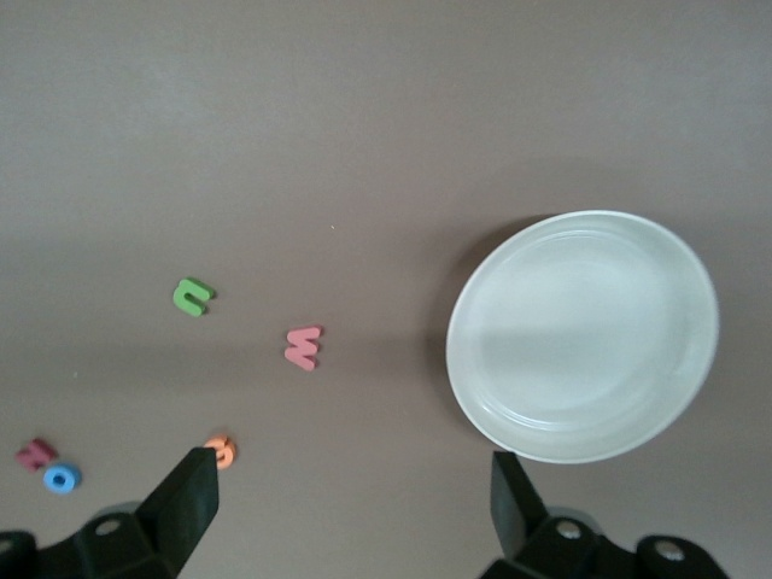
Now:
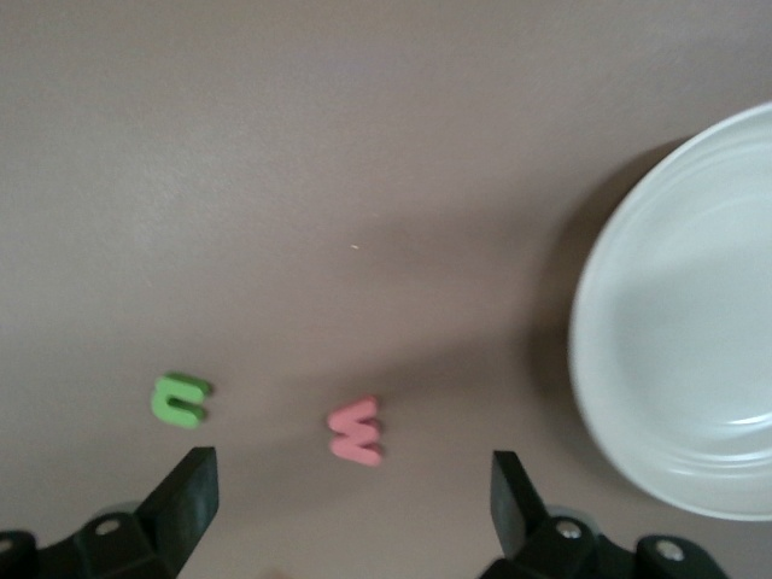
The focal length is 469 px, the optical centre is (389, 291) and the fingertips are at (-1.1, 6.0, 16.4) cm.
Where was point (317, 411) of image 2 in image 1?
[282, 326]
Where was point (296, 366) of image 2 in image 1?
[275, 293]
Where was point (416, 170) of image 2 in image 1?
[383, 188]
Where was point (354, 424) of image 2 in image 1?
[303, 340]
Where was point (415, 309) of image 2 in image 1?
[361, 277]
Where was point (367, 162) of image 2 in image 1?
[353, 174]
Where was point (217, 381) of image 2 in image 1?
[220, 290]
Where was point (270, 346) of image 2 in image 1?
[261, 276]
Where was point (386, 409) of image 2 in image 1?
[326, 336]
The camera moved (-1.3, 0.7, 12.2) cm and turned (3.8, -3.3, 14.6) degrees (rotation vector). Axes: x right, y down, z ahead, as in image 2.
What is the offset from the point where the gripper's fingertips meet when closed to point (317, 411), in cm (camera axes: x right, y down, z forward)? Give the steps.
In image 1: (282, 326)
Lens distortion: small
Corrected for the turn = (282, 326) rotated by (-3.8, 3.3, -14.6) degrees = (325, 379)
Parallax in y = 379 - 411 = -32 px
Pixels from centre = 379 - 291 = 88 px
Depth = (focal length · move down - pixels from centre · move ahead) / parallax = (469 · 0.7 - 88 · 12.2) / (-32) = (328.3 - 1073.6) / (-32) = -745.3 / (-32) = 23.3 cm
Right of the camera = (x - centre x) · depth / focal length = (317 - 389) · 23.3 / 469 = -3.6 cm
Down from the camera = (y - centre y) · depth / focal length = (411 - 291) · 23.3 / 469 = 6.0 cm
Offset = (right, down, depth) - fingertips = (-3.6, 6.0, 23.3) - (-1.1, 6.0, 16.4) = (-2.5, 0.0, 6.9) cm
Is that point where the fingertips would close? no
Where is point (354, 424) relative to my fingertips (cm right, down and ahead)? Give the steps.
In image 1: (303, 340)
Lens distortion: small
Corrected for the turn = (303, 340) rotated by (-3.8, 3.3, -14.6) degrees = (349, 388)
Parallax in y = 388 - 424 = -36 px
Pixels from centre = 388 - 291 = 97 px
Depth = (focal length · move down - pixels from centre · move ahead) / parallax = (469 · 0.7 - 97 · 12.2) / (-36) = (328.3 - 1183.4) / (-36) = -855.1 / (-36) = 23.8 cm
Right of the camera = (x - centre x) · depth / focal length = (354 - 389) · 23.8 / 469 = -1.8 cm
Down from the camera = (y - centre y) · depth / focal length = (424 - 291) · 23.8 / 469 = 6.7 cm
Offset = (right, down, depth) - fingertips = (-1.8, 6.7, 23.8) - (-1.1, 6.0, 16.4) = (-0.7, 0.7, 7.4) cm
Is that point where the fingertips would close? no
